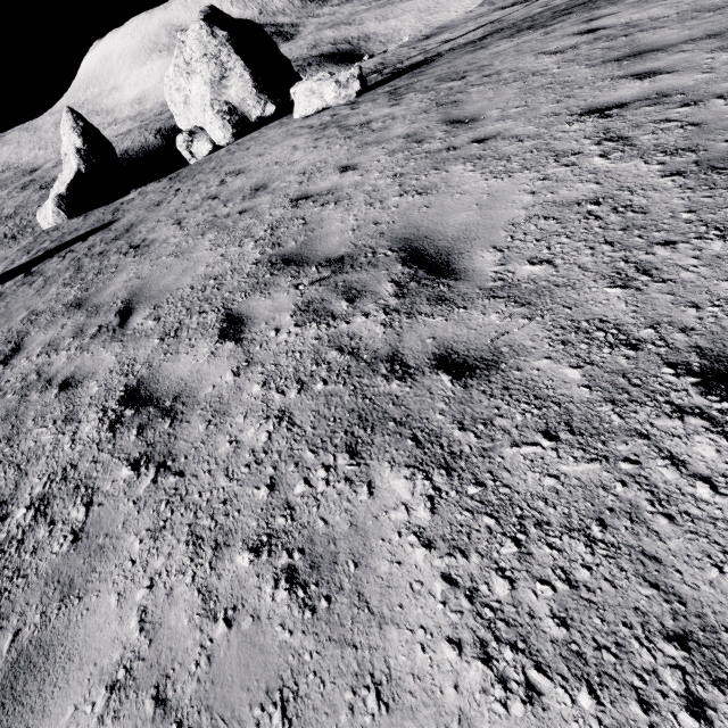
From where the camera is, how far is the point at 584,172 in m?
3.34

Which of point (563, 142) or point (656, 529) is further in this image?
point (563, 142)

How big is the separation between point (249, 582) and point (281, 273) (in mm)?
3117

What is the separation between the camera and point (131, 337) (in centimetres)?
422

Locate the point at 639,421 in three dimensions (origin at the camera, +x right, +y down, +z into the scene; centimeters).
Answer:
(126, 26, 166)

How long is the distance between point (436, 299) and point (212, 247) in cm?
426

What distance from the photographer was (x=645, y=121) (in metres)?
3.60

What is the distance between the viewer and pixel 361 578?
1584 millimetres

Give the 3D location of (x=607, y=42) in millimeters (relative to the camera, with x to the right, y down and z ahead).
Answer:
(4127, -5435, 6156)

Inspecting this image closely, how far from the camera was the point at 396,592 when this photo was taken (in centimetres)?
150

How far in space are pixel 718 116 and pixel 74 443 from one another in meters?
6.23

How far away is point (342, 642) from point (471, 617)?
20.4 inches

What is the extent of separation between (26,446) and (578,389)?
4389 mm

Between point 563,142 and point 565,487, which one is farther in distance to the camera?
point 563,142

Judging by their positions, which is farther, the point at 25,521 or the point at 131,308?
the point at 131,308

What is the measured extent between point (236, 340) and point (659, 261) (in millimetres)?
3237

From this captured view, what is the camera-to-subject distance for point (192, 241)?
6254 millimetres

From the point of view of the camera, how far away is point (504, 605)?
1.36 m

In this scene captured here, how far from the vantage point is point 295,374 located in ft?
8.88

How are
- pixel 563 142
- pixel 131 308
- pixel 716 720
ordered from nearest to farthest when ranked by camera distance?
pixel 716 720
pixel 563 142
pixel 131 308

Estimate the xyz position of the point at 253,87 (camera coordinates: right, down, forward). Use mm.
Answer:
(-5813, -14517, 19078)

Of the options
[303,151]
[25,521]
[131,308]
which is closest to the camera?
[25,521]

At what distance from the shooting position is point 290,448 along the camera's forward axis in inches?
87.3
